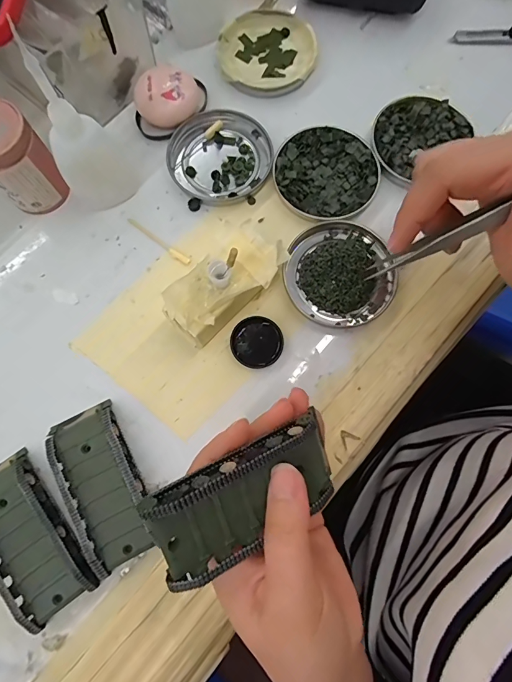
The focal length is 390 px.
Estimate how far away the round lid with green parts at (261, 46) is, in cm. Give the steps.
Edges: (216, 52), (317, 52)
Actual size ≈ 8.3 cm
Size in the image = 317 − 216 = 101 px
Depth = focal length × actual size / size in the image = 390 × 8.3 / 101 = 32.0 cm
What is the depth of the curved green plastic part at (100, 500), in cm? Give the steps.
Edges: (73, 416), (129, 559)
Actual size ≈ 9.7 cm
Size in the image = √((129 − 73)² + (559 − 416)²) = 154 px
Depth = focal length × actual size / size in the image = 390 × 9.7 / 154 = 24.6 cm
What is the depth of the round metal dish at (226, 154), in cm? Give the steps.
Edges: (166, 160), (273, 160)
Actual size ≈ 8.3 cm
Size in the image = 273 − 166 = 107 px
Depth = focal length × actual size / size in the image = 390 × 8.3 / 107 = 30.3 cm
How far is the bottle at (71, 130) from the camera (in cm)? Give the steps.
Edges: (13, 40), (139, 183)
Actual size ≈ 12.0 cm
Size in the image = √((139 − 13)² + (183 − 40)²) = 191 px
Depth = focal length × actual size / size in the image = 390 × 12.0 / 191 = 24.5 cm
